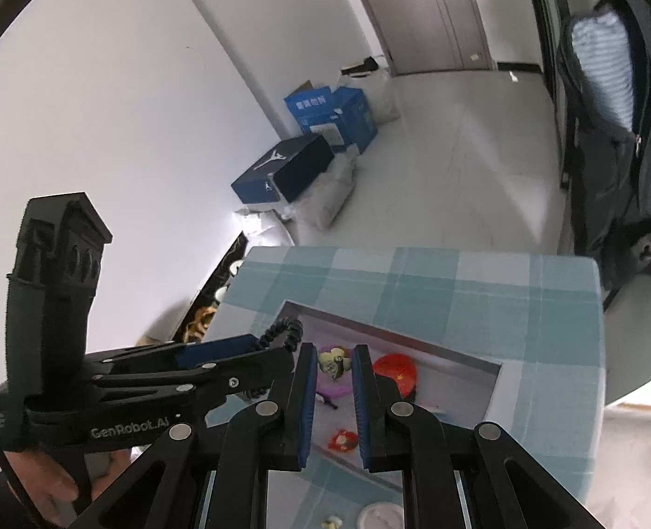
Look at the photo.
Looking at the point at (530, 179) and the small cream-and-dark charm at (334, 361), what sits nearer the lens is the small cream-and-dark charm at (334, 361).
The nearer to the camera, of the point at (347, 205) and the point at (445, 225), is the point at (445, 225).
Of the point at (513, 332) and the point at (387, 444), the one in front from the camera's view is the point at (387, 444).
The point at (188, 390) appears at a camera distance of 9.4 centimetres.
